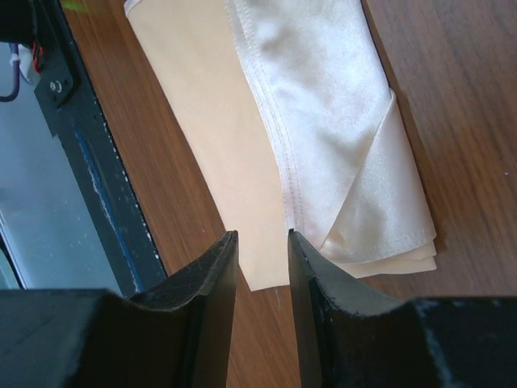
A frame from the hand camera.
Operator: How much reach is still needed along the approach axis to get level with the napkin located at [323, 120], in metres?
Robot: about 0.078 metres
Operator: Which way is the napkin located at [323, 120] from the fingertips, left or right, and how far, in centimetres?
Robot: 3.7 centimetres to the right
